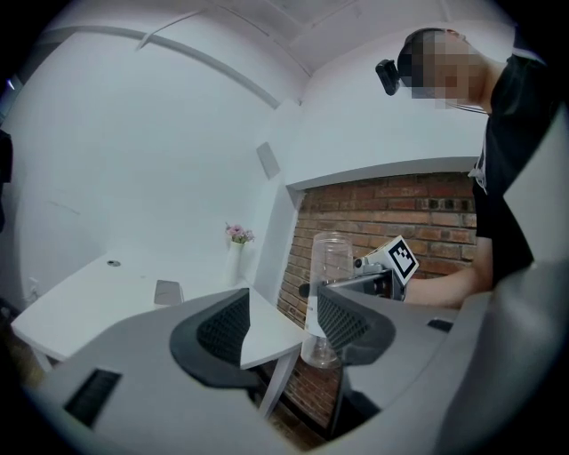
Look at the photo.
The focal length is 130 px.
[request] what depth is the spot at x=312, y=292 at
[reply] Approximately 185mm.
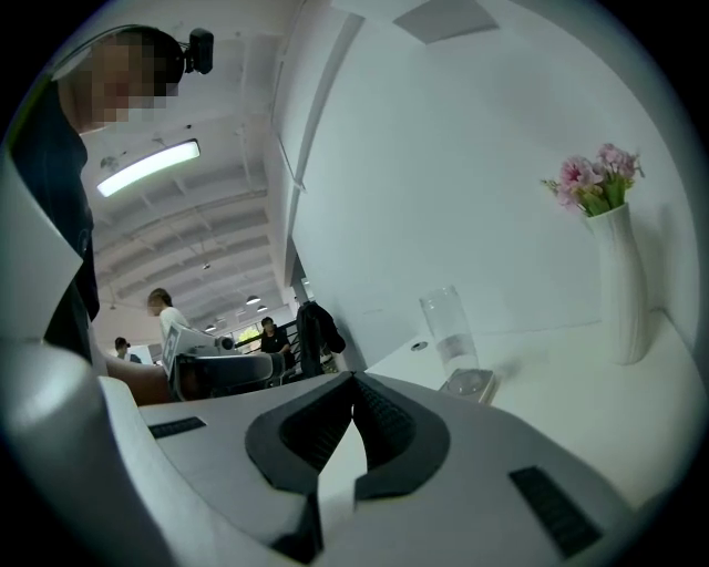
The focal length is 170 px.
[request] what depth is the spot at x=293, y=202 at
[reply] Approximately 1519mm.
